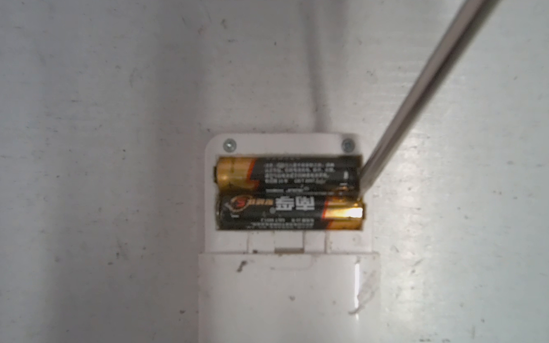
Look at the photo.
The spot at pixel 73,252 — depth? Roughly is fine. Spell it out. Ninety-nine millimetres
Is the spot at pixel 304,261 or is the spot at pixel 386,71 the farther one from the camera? The spot at pixel 386,71
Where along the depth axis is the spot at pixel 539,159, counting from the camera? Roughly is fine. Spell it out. Ninety-six millimetres
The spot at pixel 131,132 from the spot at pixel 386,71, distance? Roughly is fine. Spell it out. Ninety-two millimetres
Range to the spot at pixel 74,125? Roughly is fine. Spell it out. One hundred three millimetres
